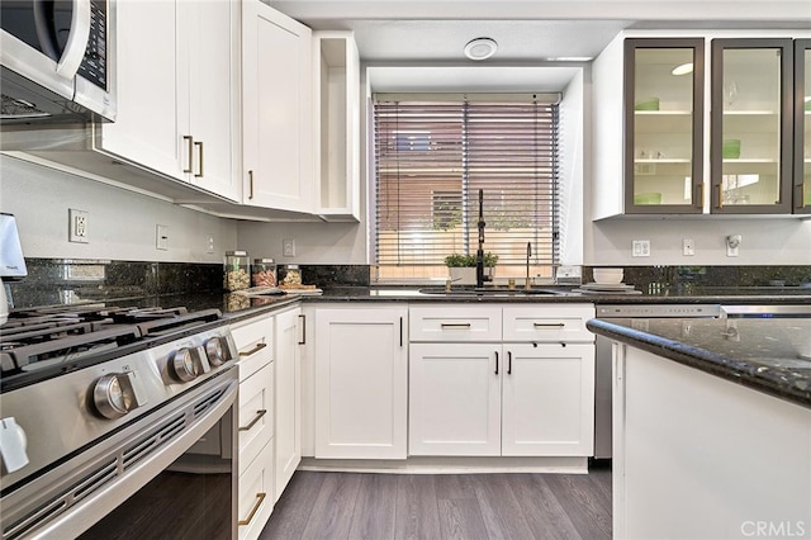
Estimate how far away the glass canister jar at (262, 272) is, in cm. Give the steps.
Endpoints: (264, 258), (264, 286)
Physical size ~ 16.2 cm
Size in the image = 286 - 258 = 28 px
Focal length ~ 390 px
Distance = focal length * physical size / size in the image = 390 * 16.2 / 28 = 225.6 cm
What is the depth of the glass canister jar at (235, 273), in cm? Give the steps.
Endpoints: (237, 250), (237, 291)
Physical size ~ 21.4 cm
Size in the image = 291 - 250 = 41 px
Distance = focal length * physical size / size in the image = 390 * 21.4 / 41 = 203.6 cm
